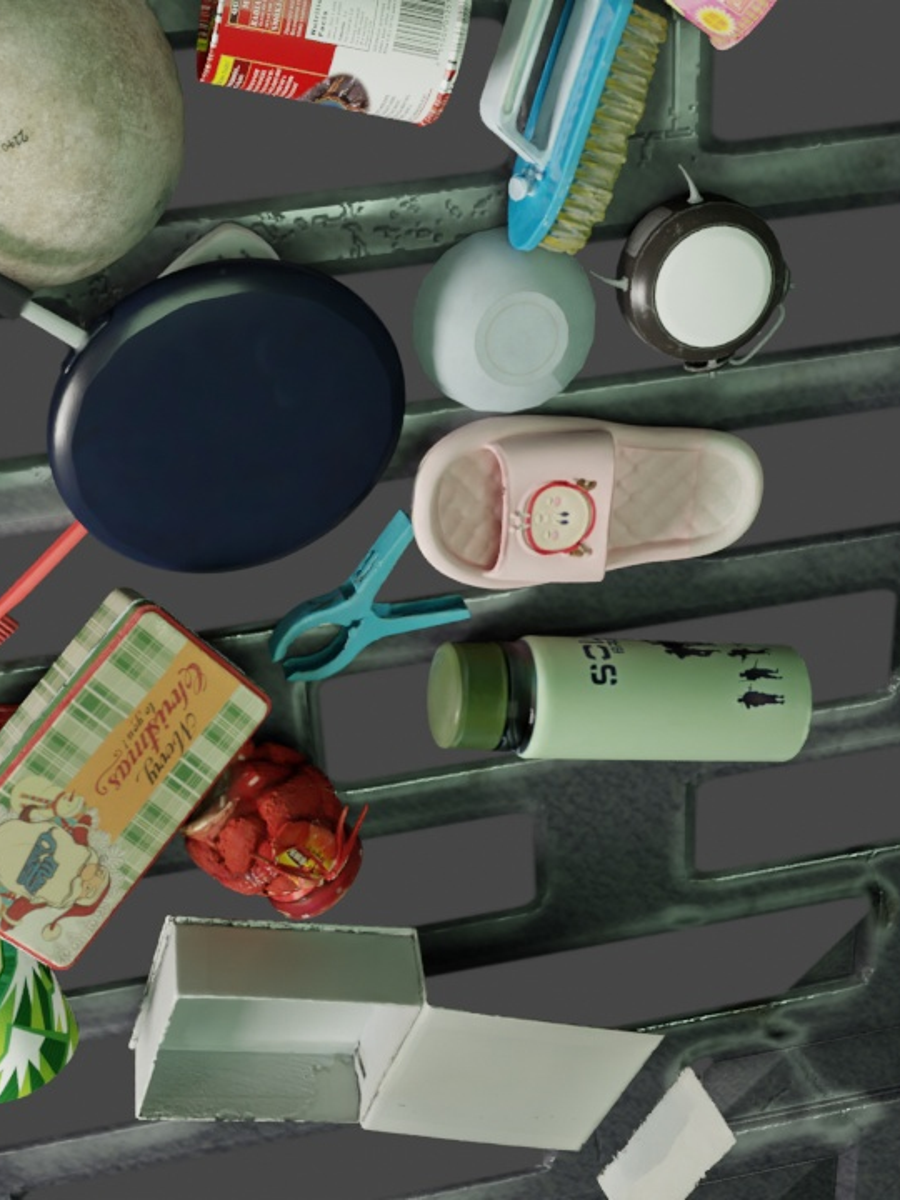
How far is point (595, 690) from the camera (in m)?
0.91
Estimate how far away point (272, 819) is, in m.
0.89
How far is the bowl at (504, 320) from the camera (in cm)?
85.1
